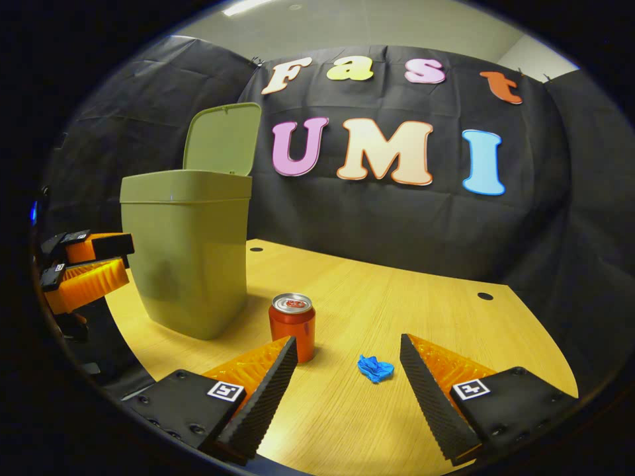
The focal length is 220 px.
Which is nearer to the camera, would you say: point (498,301) or point (295,256)?
Point (498,301).
Depth reading at point (253,112)? Use mm.
Approx. 356 millimeters.
what's the real distance point (253,112) to point (458,242)
Use mm.
Approx. 756 millimeters.
How far does point (411,245) lie from the point of view of this shot? Use mm.
Approx. 741 millimeters.
Let me know whether point (475,285) is farther from the camera than 1000 millimeters. Return a boolean.
False
From the camera's point of view, is point (458,242) more than 1000 millimeters away? Return a boolean.
False
What distance is point (508,261) from the camera at? Use mm.
Approx. 558 millimeters.
